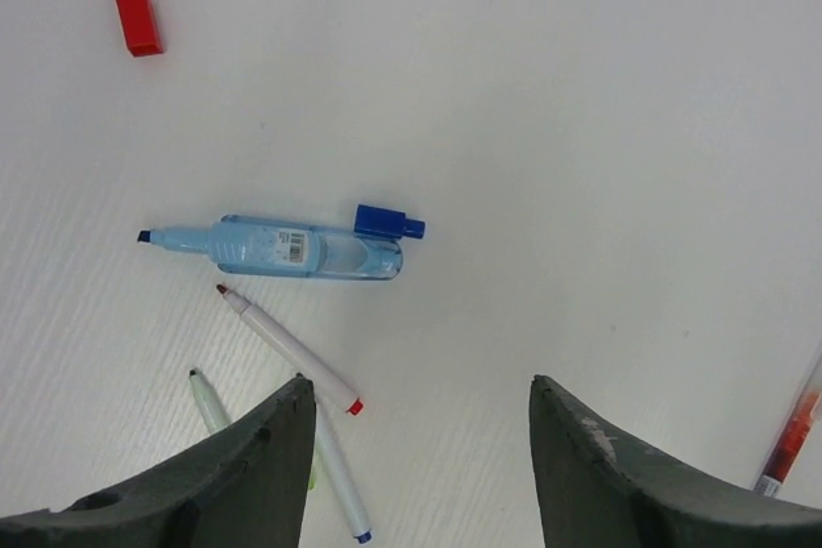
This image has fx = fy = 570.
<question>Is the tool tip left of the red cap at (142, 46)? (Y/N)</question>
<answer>N.</answer>
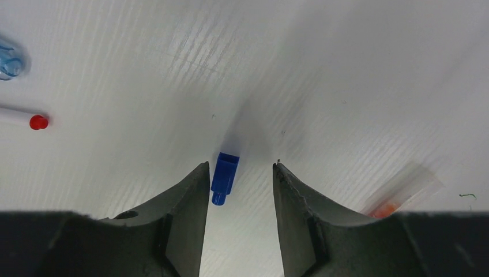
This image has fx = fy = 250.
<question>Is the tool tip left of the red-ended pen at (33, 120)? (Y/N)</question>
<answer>N.</answer>
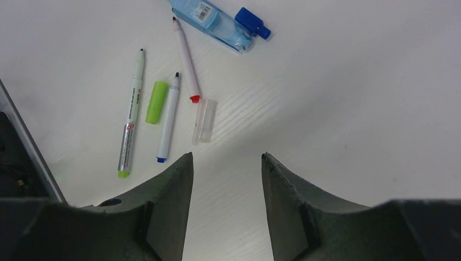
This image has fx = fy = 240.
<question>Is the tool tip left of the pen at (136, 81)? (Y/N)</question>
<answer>N.</answer>
